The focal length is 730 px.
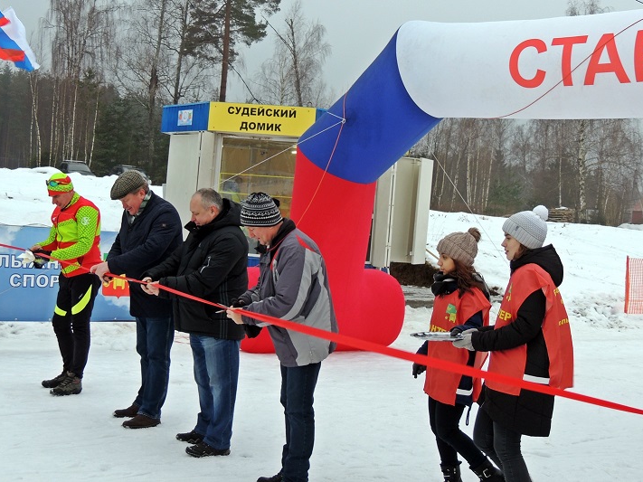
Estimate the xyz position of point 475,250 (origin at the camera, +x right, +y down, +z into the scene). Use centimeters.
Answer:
(85, 5, 401)

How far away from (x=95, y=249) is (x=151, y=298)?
3.72 feet

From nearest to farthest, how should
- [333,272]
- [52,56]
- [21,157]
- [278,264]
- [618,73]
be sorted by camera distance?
[278,264]
[618,73]
[333,272]
[52,56]
[21,157]

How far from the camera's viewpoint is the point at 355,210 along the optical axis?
7.09m

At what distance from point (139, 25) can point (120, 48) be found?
1.43 m

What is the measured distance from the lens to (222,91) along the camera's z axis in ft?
88.4

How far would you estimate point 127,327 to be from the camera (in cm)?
823

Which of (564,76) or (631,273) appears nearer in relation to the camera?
(564,76)

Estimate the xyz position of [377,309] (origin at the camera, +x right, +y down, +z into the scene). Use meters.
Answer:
(0.60, 0.74, 7.82)

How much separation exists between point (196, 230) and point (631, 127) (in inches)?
1454

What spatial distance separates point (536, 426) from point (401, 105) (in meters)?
3.47

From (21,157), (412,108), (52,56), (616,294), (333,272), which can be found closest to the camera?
(412,108)

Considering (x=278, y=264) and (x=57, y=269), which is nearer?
(x=278, y=264)

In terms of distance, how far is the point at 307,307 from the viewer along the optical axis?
3.80m

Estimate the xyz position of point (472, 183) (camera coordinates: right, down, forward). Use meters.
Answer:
(8.06, -3.09, 38.91)

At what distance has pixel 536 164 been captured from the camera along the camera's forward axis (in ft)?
138

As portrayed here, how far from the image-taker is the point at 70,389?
5.59m

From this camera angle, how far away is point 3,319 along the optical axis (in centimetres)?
770

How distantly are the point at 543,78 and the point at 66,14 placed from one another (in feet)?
101

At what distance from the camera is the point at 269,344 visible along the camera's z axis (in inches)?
300

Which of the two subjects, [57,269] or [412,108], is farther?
[57,269]

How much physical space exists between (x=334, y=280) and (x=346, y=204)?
0.79 metres

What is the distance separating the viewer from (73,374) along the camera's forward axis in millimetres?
5676
